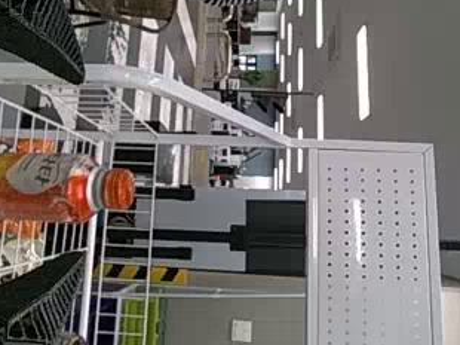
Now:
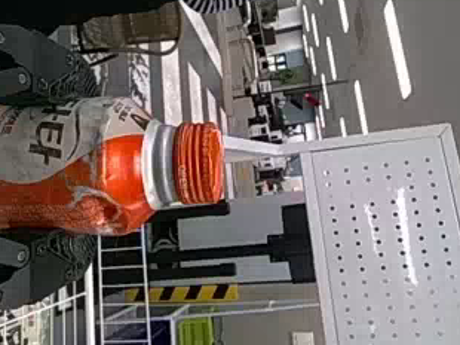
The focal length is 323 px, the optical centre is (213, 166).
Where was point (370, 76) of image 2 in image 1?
[333, 94]
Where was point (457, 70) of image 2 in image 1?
[411, 103]
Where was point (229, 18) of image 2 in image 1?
[210, 10]
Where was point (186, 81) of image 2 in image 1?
[161, 63]
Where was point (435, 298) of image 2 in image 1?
[400, 283]
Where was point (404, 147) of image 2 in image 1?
[395, 158]
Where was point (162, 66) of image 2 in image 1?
[141, 43]
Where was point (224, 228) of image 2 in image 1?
[186, 212]
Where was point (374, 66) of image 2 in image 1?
[339, 84]
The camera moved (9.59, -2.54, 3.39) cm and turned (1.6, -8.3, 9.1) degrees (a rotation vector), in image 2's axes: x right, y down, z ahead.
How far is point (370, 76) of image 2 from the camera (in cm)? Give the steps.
Match in image 1: (333, 94)
Lens distortion: small
With the camera's turn undone = (333, 94) rotated by (-1.6, 8.3, -9.1) degrees = (375, 76)
Disparity in x = 375 − 370 = 5 px, too small to triangulate
Depth by eye ≈ 511.7 cm
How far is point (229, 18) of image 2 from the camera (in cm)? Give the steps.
Match in image 1: (210, 10)
Lens distortion: small
With the camera's turn undone = (210, 10) rotated by (-1.6, 8.3, -9.1) degrees = (233, 19)
Disparity in x = 233 − 229 = 4 px, too small to triangulate
Depth by eye ≈ 763.8 cm
